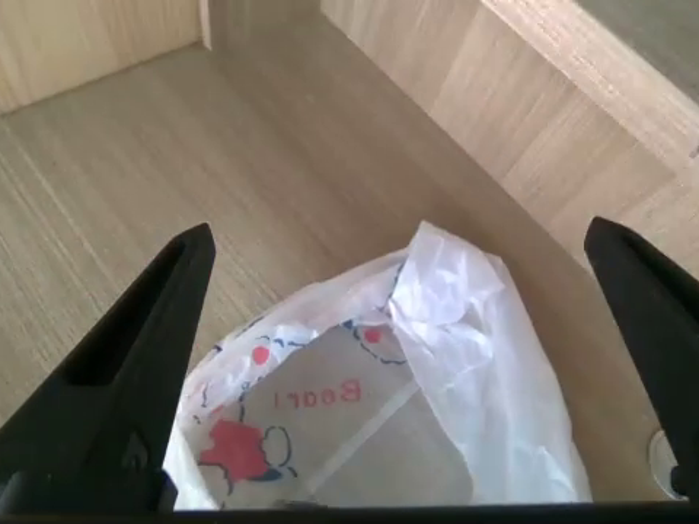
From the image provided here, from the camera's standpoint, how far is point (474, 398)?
345mm

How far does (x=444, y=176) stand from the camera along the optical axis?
0.480 metres

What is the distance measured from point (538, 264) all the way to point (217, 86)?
0.361 meters

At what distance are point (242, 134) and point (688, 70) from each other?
366 millimetres

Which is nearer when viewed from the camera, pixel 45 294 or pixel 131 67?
pixel 45 294

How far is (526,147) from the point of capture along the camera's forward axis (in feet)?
1.414

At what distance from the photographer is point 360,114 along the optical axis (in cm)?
49.5

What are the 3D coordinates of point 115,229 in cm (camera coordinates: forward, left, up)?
(38.9, 18.9, 2.7)

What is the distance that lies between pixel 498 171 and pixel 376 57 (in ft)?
0.607

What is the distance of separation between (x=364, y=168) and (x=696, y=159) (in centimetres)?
31.8

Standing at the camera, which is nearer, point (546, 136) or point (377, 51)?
point (546, 136)

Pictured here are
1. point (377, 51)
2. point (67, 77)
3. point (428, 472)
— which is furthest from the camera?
point (377, 51)

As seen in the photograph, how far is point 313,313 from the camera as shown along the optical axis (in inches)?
12.88

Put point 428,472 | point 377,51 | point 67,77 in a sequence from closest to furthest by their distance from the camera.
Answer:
point 428,472, point 67,77, point 377,51

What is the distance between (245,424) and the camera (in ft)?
1.134

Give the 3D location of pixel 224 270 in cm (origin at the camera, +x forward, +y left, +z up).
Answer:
(39.3, 10.1, -0.7)

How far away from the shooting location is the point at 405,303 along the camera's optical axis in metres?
0.363

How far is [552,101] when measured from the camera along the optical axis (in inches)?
15.15

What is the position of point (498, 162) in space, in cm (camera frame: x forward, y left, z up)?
(46.5, -14.8, 9.9)

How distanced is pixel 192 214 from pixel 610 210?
14.04 inches

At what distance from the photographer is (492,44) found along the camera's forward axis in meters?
0.398

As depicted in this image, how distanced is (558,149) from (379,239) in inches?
6.86

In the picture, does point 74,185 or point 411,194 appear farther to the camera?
point 411,194
